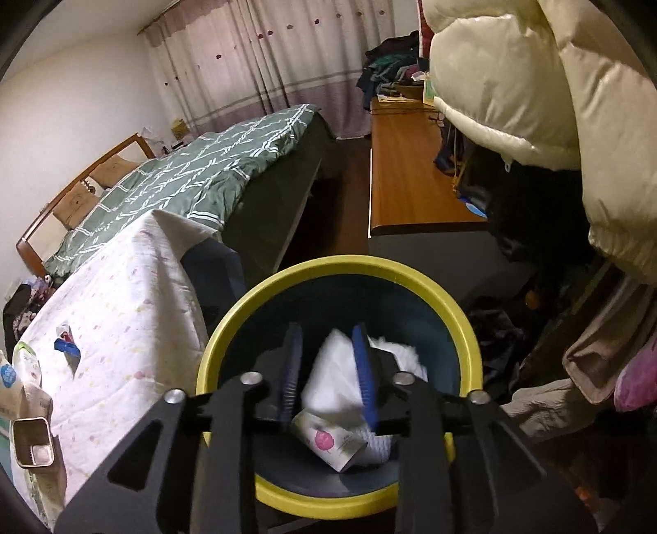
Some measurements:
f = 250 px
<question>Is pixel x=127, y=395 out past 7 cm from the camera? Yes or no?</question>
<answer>yes</answer>
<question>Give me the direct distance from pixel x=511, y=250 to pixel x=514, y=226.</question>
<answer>It's about 3.1 cm.</answer>
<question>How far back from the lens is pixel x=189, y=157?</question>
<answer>151.7 cm or so.</answer>
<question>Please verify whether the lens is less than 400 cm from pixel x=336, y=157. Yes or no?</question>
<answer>yes</answer>
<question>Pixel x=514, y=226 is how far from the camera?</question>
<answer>That's 23.3 cm.</answer>
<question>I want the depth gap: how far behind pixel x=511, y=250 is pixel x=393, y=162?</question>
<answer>It's 41.7 cm farther away.</answer>
